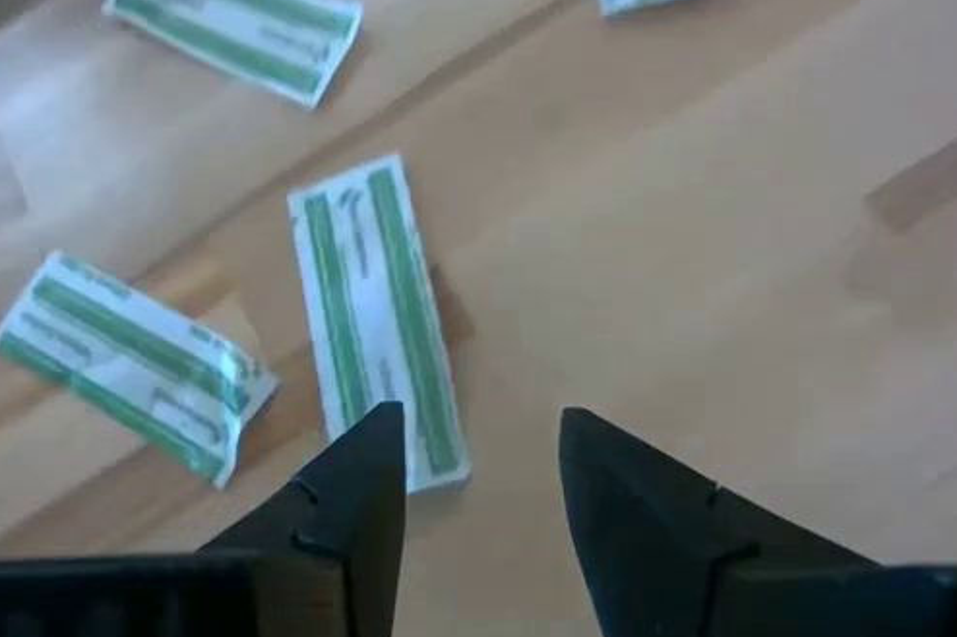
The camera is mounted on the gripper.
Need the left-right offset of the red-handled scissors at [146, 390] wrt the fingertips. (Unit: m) I don't see the red-handled scissors anywhere in the frame.
How far are the fingers' ends from the green strip at [370, 318]? (Unit: m) My estimate: 0.065 metres.
